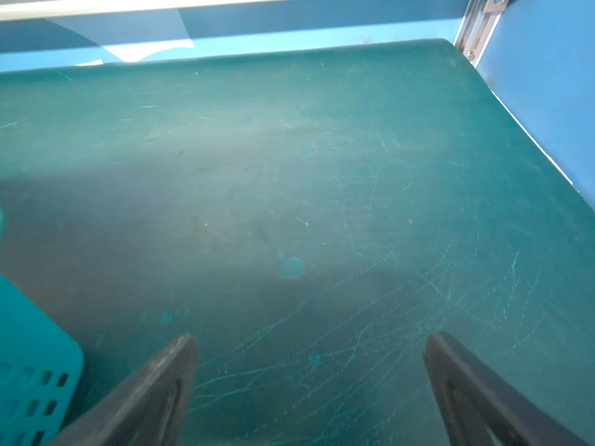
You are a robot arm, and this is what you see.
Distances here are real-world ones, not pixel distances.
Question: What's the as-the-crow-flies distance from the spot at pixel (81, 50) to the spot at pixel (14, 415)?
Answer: 42.3 cm

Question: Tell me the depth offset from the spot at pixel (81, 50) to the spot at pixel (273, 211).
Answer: -14.6 cm

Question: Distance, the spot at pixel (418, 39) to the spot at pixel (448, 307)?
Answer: 36.8 cm

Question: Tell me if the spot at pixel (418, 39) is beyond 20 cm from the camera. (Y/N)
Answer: Y

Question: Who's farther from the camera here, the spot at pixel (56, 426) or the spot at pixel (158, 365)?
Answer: the spot at pixel (56, 426)

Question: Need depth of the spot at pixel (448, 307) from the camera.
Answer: 16.0 cm

